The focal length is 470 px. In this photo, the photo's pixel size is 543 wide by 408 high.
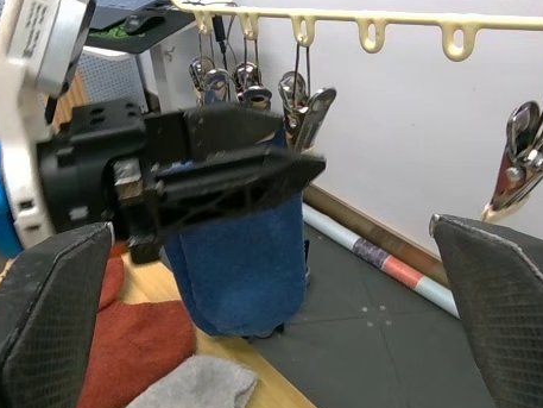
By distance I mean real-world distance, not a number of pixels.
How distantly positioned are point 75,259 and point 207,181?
0.095 meters

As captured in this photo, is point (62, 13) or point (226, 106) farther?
point (226, 106)

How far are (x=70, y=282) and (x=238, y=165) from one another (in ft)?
0.351

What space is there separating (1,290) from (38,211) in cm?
10.1

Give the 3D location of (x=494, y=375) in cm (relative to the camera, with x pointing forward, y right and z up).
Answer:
(8.6, 3.9, -3.0)

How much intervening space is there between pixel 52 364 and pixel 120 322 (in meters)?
0.331

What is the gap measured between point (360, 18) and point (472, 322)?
13.1 cm

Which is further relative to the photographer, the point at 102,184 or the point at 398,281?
the point at 398,281

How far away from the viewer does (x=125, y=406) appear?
1.114 feet

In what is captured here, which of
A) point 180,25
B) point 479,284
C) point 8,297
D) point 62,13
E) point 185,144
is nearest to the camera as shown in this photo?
point 8,297

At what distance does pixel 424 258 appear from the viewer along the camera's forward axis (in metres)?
1.233

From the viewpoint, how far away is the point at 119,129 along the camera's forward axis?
6.65 inches

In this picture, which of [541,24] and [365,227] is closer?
[541,24]

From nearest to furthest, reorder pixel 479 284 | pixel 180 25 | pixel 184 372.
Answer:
pixel 479 284 → pixel 184 372 → pixel 180 25

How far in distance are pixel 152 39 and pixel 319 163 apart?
908mm

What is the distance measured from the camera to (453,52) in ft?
0.600

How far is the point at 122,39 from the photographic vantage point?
0.995 meters

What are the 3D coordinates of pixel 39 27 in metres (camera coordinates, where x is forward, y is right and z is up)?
(0.149, -0.079, 0.060)

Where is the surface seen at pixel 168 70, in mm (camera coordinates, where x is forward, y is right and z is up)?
(1144, -260, 336)

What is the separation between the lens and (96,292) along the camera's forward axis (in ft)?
0.305

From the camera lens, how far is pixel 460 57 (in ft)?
0.606

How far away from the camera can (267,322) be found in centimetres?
33.4

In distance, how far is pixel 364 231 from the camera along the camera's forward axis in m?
1.351
